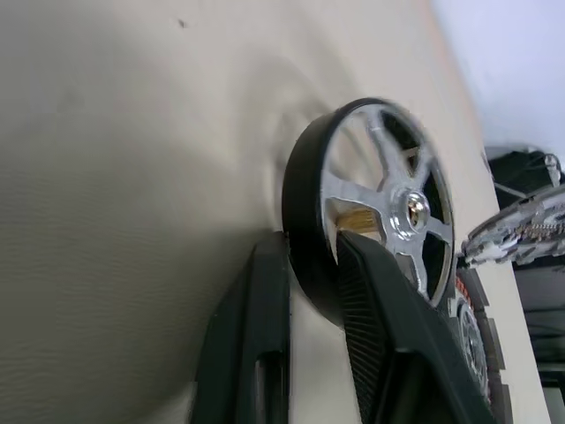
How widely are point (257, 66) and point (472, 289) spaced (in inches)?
7.13

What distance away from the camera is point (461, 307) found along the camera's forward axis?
0.175 meters

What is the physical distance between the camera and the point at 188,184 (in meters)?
0.089

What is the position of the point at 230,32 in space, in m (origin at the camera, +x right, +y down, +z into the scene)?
(-0.017, -0.061, 0.116)

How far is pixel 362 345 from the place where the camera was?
2.79 inches

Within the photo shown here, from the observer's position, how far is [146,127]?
0.273 feet

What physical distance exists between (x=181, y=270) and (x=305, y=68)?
0.109 meters

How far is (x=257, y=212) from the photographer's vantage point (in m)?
0.106

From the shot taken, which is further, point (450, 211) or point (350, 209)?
point (450, 211)

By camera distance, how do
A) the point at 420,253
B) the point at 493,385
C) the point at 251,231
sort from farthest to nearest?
the point at 493,385 > the point at 420,253 > the point at 251,231

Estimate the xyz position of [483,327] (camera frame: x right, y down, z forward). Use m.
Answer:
(0.125, 0.071, 0.215)

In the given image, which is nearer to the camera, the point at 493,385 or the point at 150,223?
the point at 150,223

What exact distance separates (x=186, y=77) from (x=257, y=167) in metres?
0.033

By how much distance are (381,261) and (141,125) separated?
0.064 m

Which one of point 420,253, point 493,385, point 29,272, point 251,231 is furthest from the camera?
point 493,385

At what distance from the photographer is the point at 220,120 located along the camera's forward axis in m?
0.103

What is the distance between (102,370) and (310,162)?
0.239ft

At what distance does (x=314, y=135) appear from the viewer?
111 millimetres

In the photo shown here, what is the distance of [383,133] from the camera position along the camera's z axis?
0.135 m

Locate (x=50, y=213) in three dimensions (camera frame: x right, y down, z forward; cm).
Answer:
(-4.3, 0.0, 6.4)

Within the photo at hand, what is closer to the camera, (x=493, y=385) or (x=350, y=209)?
(x=350, y=209)

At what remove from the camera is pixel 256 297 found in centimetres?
6.7

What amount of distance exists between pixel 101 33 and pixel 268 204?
62 millimetres
